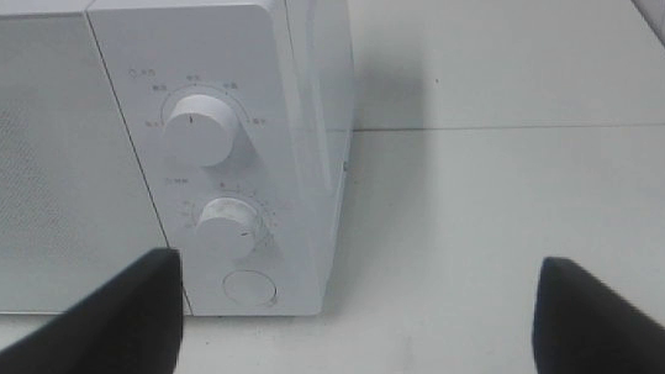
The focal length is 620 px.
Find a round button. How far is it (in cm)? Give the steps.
Location: (200, 127)
Edges: (188, 163), (212, 97)
Apparent span = sqrt((212 - 188)^2 + (163 - 97)^2) = 70 px
Actual span: about 3.9 cm
Distance = focal length * actual span / apparent span = 620 * 3.9 / 70 = 34.5 cm
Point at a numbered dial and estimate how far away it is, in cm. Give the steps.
Location: (231, 228)
Edges: (199, 220), (262, 235)
Apparent span = sqrt((262 - 199)^2 + (235 - 220)^2) = 65 px
Actual span: about 3.7 cm
Distance = focal length * actual span / apparent span = 620 * 3.7 / 65 = 35.3 cm
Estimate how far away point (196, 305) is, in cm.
42.5
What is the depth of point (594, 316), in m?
0.098
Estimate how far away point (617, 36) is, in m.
0.737
